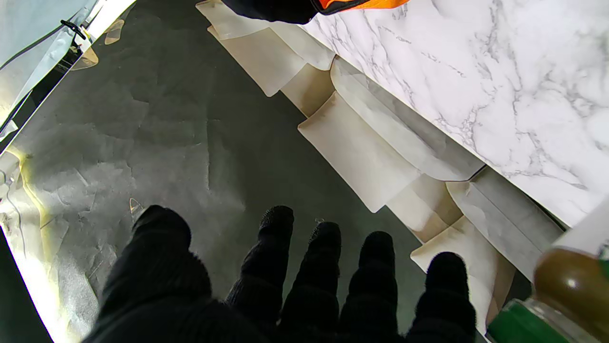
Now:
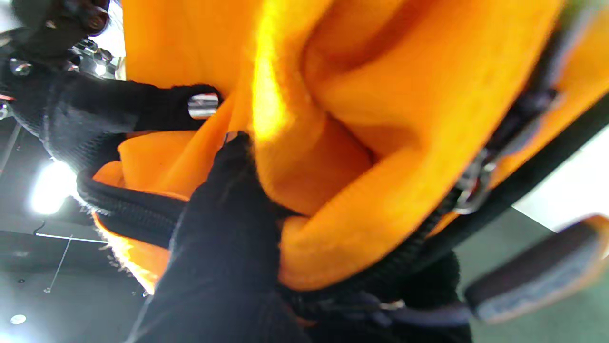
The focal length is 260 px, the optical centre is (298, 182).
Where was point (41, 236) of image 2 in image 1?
out of view
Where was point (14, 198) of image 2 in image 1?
out of view
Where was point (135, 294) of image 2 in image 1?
out of view
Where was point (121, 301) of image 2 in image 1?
out of view
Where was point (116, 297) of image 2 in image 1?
out of view
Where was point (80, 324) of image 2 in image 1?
out of view
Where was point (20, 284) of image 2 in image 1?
out of view
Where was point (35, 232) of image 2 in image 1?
out of view
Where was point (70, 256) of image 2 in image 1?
out of view
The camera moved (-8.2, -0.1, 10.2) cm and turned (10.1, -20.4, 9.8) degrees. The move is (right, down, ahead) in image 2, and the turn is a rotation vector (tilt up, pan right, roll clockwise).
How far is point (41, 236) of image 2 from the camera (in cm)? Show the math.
Same point in image 1: out of view, so can't triangulate
Estimated depth ~ 252.9 cm
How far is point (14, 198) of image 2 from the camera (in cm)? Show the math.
Same point in image 1: out of view, so can't triangulate
Estimated depth ~ 234.6 cm
